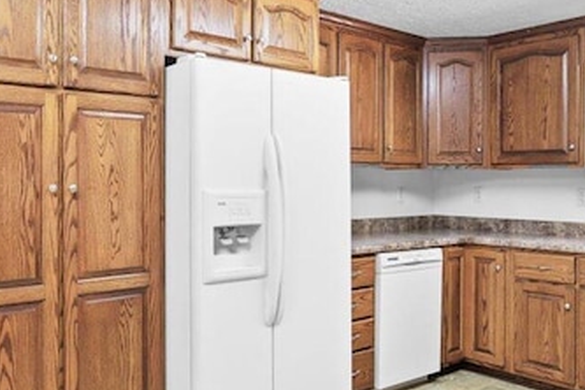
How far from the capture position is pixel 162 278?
2.52m

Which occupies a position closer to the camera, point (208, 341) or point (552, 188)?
point (208, 341)

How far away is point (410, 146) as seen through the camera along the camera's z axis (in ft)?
14.2

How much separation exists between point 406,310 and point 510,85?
1.79m

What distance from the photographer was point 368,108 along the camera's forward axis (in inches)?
159

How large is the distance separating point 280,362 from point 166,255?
28.1 inches

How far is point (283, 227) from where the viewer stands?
2638mm

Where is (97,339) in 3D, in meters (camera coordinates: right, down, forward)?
(-0.80, 0.59, 2.32)

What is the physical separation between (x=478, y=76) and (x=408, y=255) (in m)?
1.56

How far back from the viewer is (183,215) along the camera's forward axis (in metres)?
2.44

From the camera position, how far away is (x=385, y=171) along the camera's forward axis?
4.57 meters

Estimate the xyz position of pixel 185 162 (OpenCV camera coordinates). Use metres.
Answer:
(-0.45, -0.14, 2.43)

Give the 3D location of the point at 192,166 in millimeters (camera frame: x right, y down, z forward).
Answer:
(-418, -120, 2398)

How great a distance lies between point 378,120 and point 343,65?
48 centimetres

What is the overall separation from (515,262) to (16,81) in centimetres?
317

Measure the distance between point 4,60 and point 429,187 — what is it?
144 inches

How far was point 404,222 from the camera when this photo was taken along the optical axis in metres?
4.73

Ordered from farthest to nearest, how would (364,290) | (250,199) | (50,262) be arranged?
(364,290)
(250,199)
(50,262)

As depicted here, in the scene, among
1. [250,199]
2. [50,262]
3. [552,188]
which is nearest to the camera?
[50,262]

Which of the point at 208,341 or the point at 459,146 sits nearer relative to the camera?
the point at 208,341

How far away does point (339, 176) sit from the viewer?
2955mm

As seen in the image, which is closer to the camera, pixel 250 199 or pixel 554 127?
pixel 250 199

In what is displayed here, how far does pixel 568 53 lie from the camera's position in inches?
159
